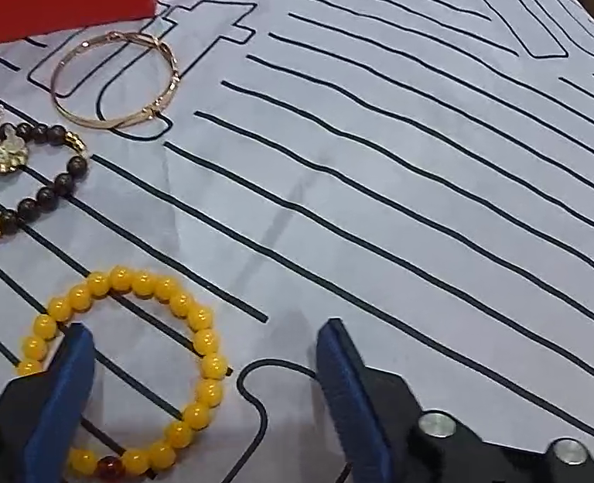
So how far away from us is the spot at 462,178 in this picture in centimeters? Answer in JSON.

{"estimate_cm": 16.6}

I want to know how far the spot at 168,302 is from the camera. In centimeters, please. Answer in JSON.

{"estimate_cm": 13.8}

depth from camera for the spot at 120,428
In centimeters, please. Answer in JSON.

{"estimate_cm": 12.0}

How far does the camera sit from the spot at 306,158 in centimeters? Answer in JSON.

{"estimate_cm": 16.7}

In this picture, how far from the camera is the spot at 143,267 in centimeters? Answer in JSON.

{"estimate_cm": 14.5}

